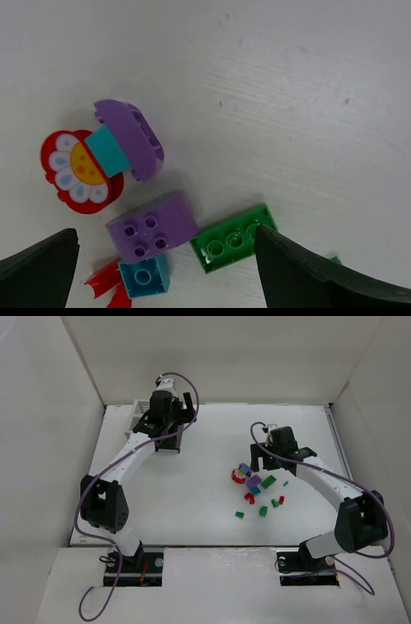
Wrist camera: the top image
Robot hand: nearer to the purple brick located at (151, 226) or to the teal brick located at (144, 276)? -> purple brick
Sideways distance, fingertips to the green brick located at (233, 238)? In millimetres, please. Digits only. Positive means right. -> 49
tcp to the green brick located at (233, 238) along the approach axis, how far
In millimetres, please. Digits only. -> 45
